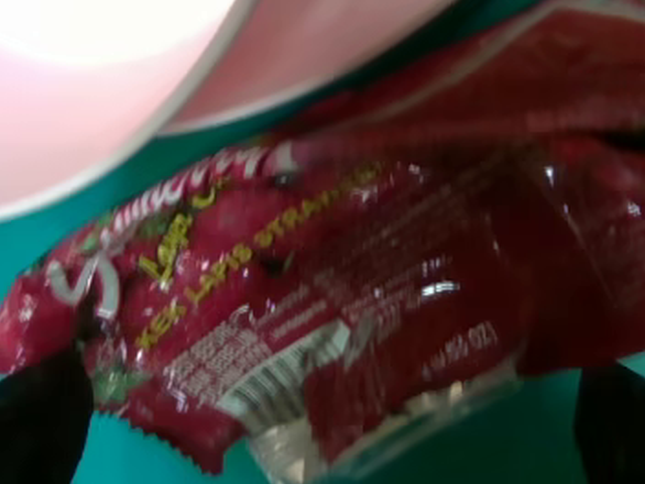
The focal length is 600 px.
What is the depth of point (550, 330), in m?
0.090
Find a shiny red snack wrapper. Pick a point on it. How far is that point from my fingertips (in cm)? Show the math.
Where the fingertips would meet: at (329, 381), depth ≈ 9.5 cm
Shiny red snack wrapper: at (629, 169), depth ≈ 7.7 cm
Forward = object depth − fingertip depth = 7.7 − 9.5 = -1.8 cm
Right of the fingertips ≈ 3.9 cm
Down from the fingertips ≈ -3.4 cm
Straight-line distance = √(forward² + right² + down²) = √((-1.8)² + 3.9² + (-3.4)²) = 5.5 cm
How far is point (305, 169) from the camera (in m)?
0.084
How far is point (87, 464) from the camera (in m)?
0.155
